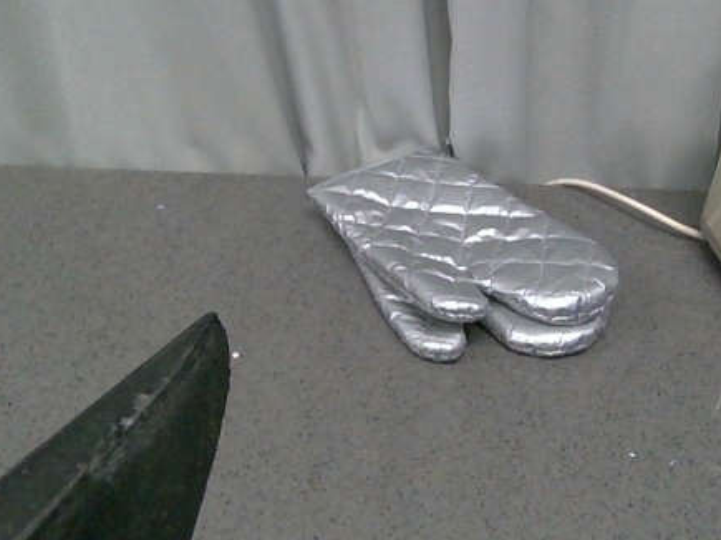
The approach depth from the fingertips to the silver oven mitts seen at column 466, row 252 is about 364 mm.
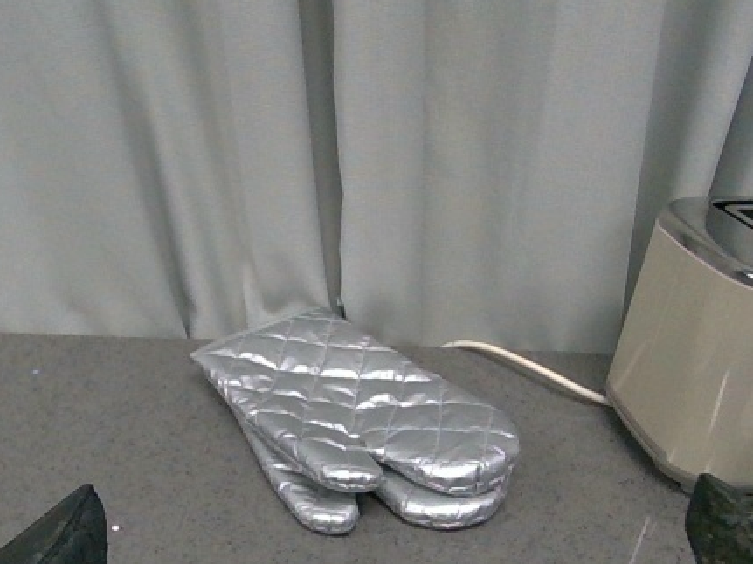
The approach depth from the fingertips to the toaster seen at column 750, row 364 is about 313 mm.
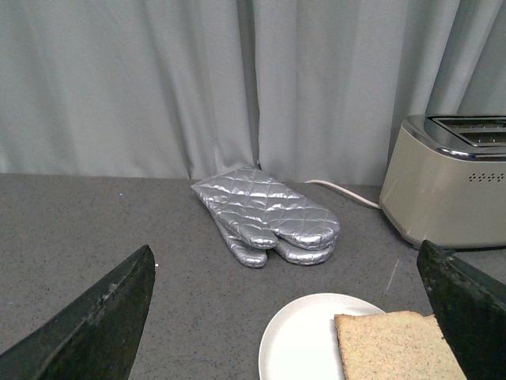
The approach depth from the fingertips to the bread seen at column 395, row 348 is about 138 mm.
